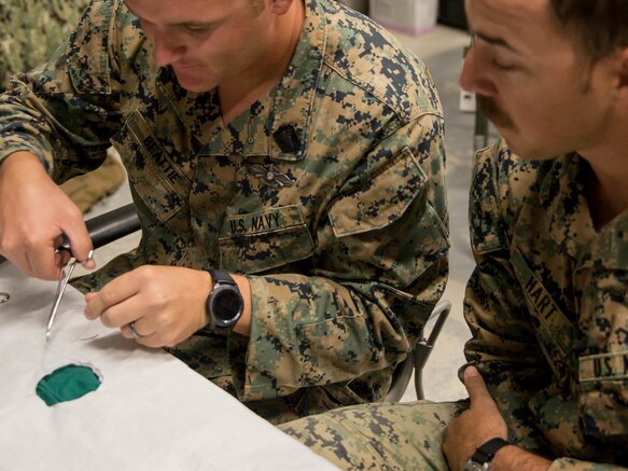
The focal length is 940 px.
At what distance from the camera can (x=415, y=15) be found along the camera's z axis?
15.7ft

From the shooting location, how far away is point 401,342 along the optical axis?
4.17ft

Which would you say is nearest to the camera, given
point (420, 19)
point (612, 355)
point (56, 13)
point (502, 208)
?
point (612, 355)

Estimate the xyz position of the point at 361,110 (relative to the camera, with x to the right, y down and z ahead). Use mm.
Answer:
(63, -167, 1246)

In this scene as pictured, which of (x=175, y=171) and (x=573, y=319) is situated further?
(x=175, y=171)

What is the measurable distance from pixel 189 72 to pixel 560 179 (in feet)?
1.64

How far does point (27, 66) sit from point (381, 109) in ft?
7.22

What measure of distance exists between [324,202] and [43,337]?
397 millimetres

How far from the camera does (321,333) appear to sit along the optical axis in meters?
1.21

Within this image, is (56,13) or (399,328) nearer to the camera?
(399,328)

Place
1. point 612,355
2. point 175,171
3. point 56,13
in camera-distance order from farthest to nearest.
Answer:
point 56,13, point 175,171, point 612,355

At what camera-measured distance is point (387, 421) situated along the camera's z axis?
1.23 m

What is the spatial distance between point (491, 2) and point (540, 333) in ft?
1.49

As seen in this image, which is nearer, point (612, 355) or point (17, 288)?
point (612, 355)

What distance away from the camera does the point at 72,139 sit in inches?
60.4

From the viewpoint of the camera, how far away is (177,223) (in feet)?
4.74

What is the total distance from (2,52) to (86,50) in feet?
5.85

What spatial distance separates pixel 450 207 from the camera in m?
3.23

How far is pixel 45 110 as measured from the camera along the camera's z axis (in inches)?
58.7

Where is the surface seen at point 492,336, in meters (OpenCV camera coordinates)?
(0.23, 0.13, 1.21)

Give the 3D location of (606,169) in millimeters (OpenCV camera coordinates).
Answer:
(311, -69, 980)

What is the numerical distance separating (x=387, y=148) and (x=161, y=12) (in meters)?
0.34

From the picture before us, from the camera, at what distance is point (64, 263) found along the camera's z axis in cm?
123
